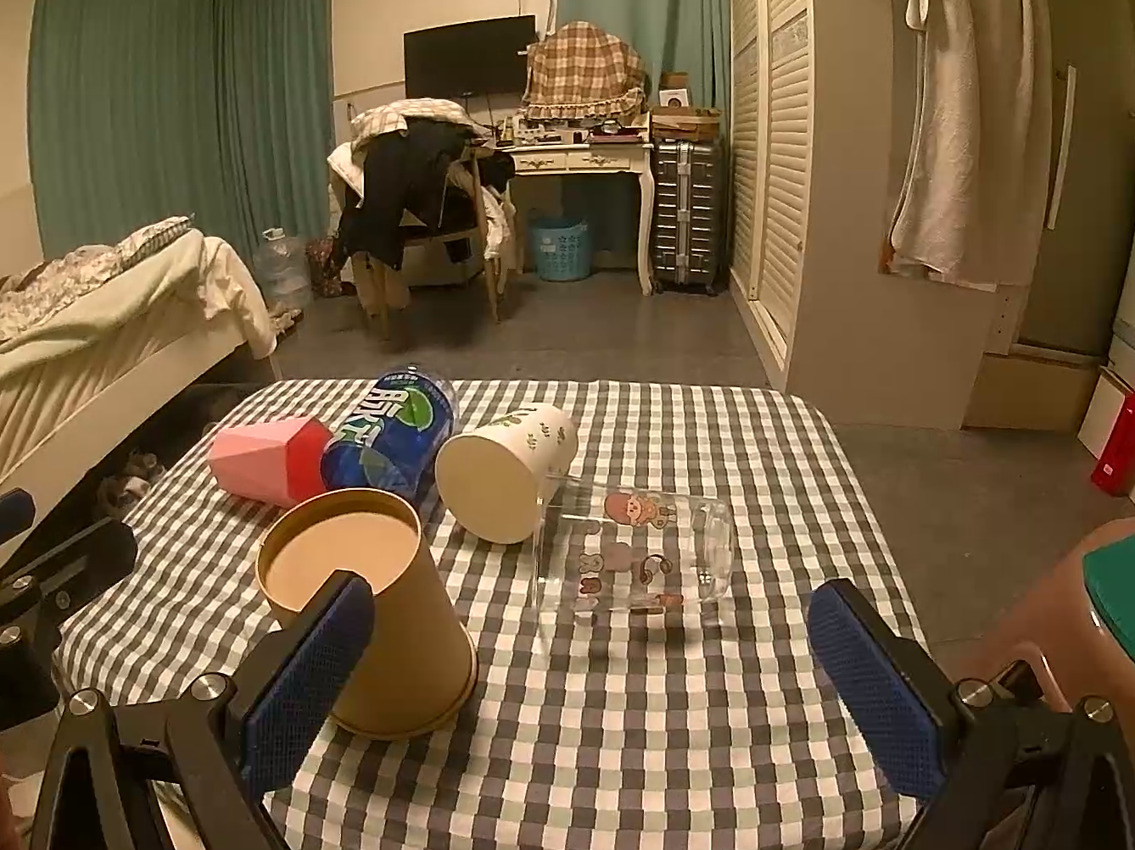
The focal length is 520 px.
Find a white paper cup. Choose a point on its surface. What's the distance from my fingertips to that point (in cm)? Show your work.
Where the fingertips would meet: pixel (598, 569), depth ≈ 12.9 cm
White paper cup: pixel (492, 471), depth ≈ 28.4 cm
Ahead = object depth − fingertip depth = 28.4 − 12.9 = 15.5 cm
Right of the fingertips ≈ -5.7 cm
Down from the fingertips ≈ -1.1 cm
Distance = √(ahead² + right² + down²) = √(15.5² + (-5.7)² + (-1.1)²) = 16.6 cm
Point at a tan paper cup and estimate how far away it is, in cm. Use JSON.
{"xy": [416, 670], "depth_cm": 18.4}
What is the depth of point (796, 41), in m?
1.178
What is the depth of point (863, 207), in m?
1.031
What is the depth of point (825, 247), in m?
1.100
